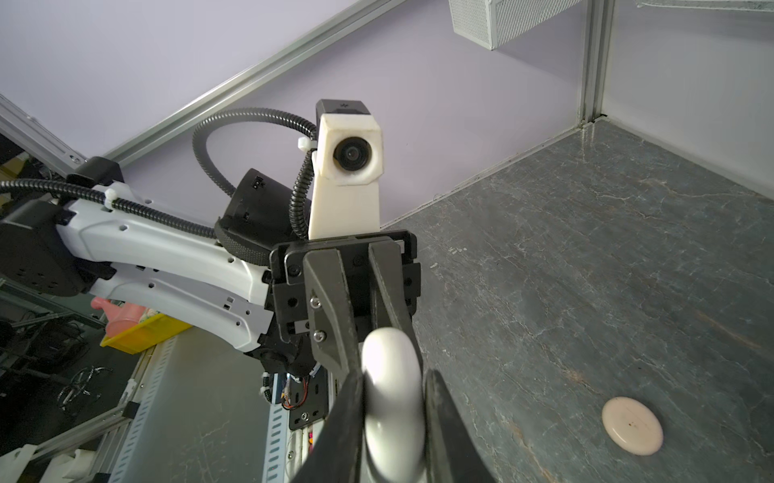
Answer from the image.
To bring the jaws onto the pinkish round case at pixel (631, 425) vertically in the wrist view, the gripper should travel 21.1 centimeters down.
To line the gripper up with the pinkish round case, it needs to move 25.6 centimeters to the right.
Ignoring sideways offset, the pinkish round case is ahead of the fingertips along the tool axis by 11.2 centimeters.
